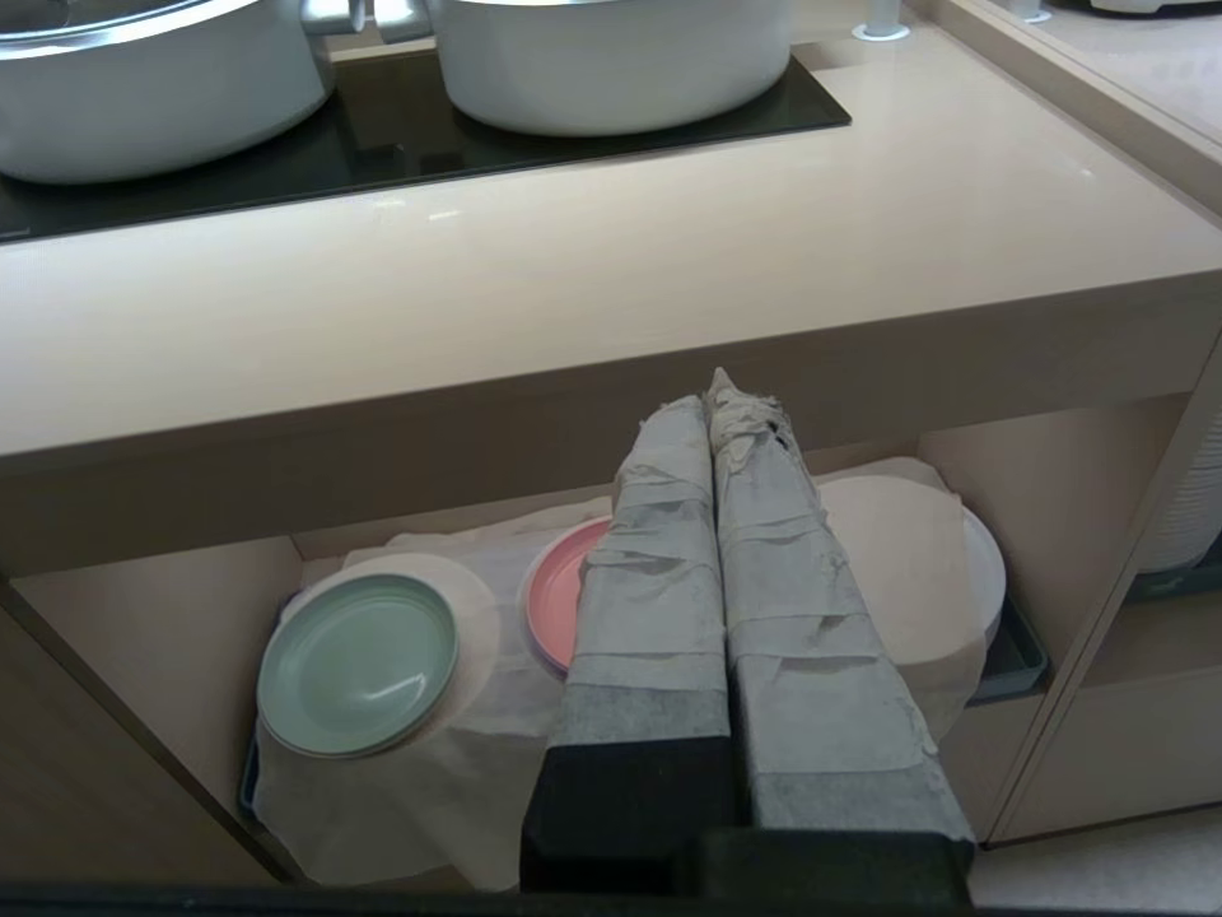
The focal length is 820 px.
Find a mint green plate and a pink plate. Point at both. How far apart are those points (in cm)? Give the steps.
Mint green plate: pixel (358, 666), depth ≈ 78.2 cm
Pink plate: pixel (550, 594), depth ≈ 81.8 cm
Difference across the image ≈ 19.2 cm
Depth difference = 81.8 − 78.2 = 3.6 cm
Distance = √(difference across the image² + depth difference²) = √(19.2² + 3.6²) = 19.5 cm
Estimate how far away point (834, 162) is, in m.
0.60
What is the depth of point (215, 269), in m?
0.55
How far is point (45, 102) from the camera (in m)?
0.61
